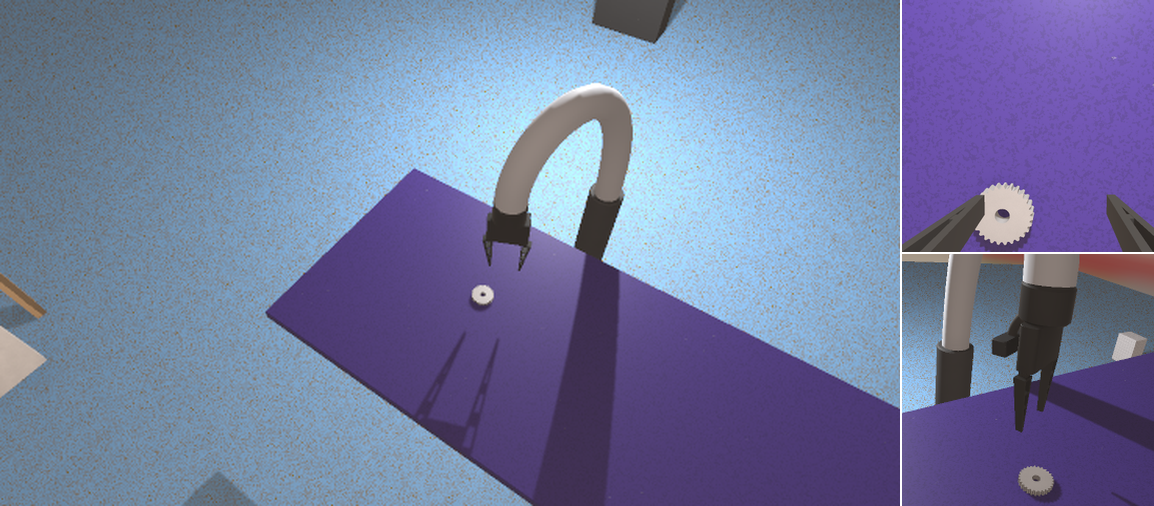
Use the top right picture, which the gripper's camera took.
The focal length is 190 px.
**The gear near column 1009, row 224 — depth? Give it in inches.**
6.7 in

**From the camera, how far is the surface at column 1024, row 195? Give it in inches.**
6.8 in

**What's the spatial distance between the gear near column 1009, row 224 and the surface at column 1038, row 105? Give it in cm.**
10.3 cm

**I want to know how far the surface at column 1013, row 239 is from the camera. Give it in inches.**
6.7 in

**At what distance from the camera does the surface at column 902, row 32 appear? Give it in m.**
0.172 m

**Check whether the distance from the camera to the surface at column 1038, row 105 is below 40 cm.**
yes

